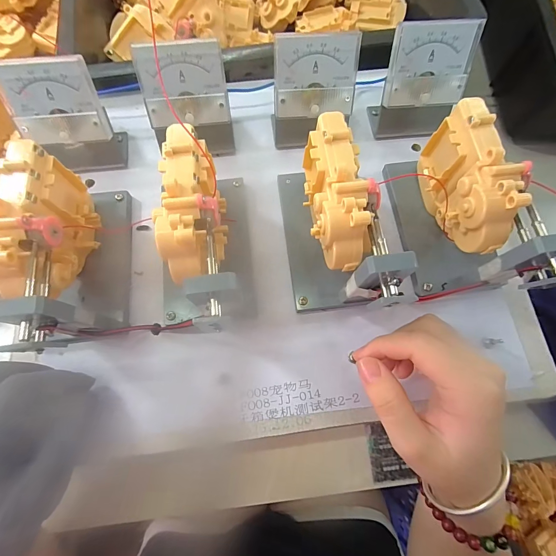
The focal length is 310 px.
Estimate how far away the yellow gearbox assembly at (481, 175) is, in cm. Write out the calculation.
Opposite edges: (432, 134), (510, 233)
Actual size ≈ 9.2 cm
Apparent size = sqrt((510 - 432)^2 + (233 - 134)^2) = 126 px
Distance from the camera = focal length * actual size / apparent size = 310 * 9.2 / 126 = 22.6 cm
